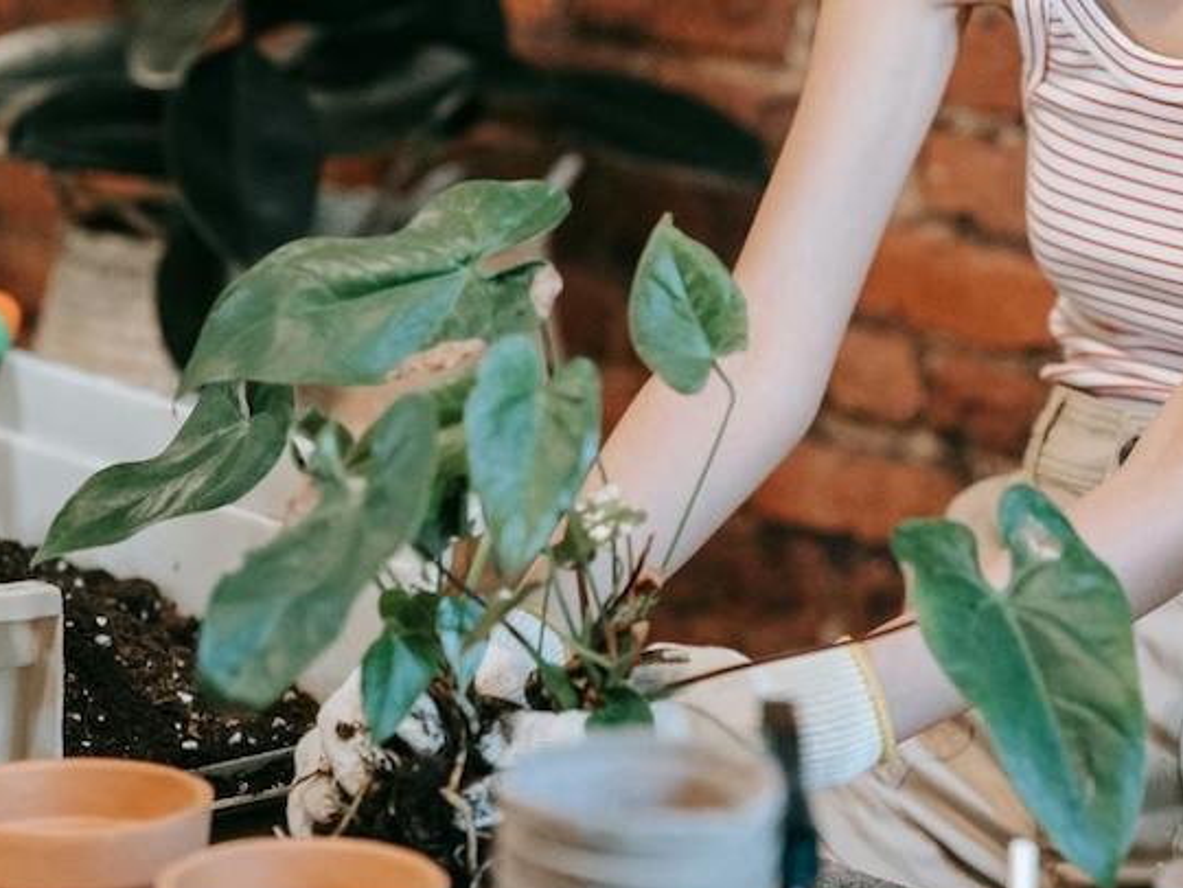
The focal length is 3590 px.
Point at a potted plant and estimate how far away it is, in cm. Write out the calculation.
Position in the image: (529, 507)
Edge pixels: (187, 419), (1133, 709)
Apparent size = √((1133 − 187)² + (709 − 419)²) = 989 px
Actual size ≈ 47.8 cm
Distance from the camera = focal length × actual size ÷ apparent size = 3590 × 47.8 ÷ 989 = 173.5 cm
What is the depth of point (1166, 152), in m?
2.234
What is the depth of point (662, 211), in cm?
324.3
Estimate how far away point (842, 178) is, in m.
2.242
